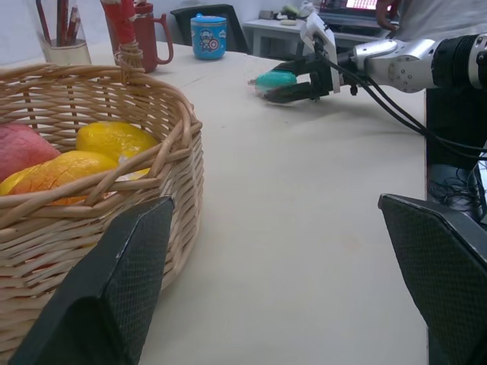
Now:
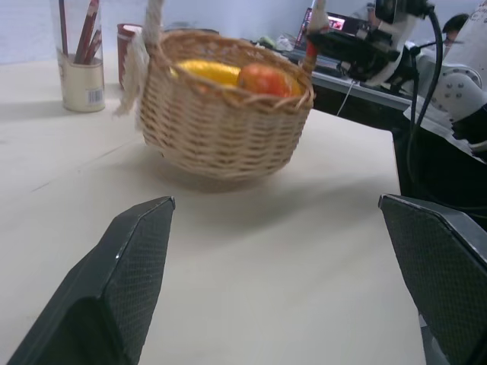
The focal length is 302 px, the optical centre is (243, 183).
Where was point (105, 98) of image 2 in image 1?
hidden
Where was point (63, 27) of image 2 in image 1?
[38, 9]
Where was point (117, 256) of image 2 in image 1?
on the gripper
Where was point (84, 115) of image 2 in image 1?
hidden
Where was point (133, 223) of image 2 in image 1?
on the gripper
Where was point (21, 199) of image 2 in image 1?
out of view
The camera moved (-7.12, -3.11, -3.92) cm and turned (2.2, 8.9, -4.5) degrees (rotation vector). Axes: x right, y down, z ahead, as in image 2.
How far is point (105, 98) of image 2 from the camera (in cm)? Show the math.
Match in image 1: hidden, so can't triangulate
Estimated depth ≈ 48.7 cm
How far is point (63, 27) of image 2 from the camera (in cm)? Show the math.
Match in image 1: (38, 9)
Lens distortion: small
Corrected for the turn = (38, 9) rotated by (-2.2, -8.9, 4.5) degrees = (-17, -15)
Parallax in x = -17 − 63 = -80 px
Pixels from centre = -17 − 243 = -260 px
Depth = (focal length × move right − pixels from centre × move ahead) ÷ parallax = (302 × (-7.12) − (-260) × (-3.92)) ÷ (-80) = (-2150.24 − 1019.2) ÷ (-80) = -3169.44 ÷ (-80) = 39.6 cm
